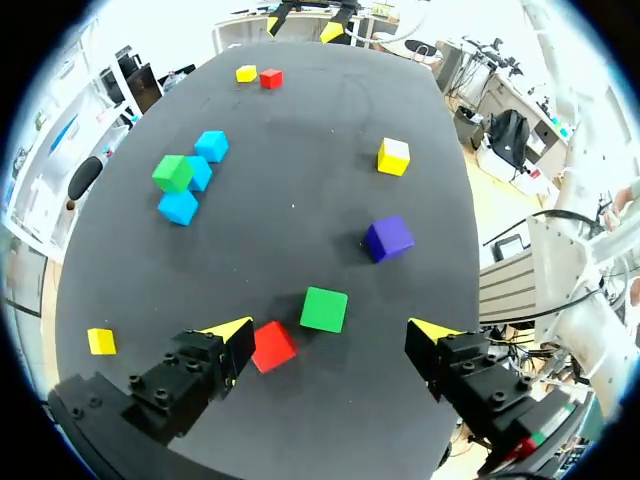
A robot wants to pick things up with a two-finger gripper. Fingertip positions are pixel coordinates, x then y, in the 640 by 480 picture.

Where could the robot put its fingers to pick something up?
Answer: [[369, 157], [410, 166]]

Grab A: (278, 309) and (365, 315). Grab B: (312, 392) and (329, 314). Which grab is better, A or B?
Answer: A

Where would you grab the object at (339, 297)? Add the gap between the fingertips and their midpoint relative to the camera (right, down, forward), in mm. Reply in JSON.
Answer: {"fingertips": [[292, 304], [352, 317]], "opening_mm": 52, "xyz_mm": [-6, 55, 169]}

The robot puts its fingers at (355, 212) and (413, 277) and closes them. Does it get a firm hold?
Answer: Yes

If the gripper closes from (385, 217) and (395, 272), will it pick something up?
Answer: Yes

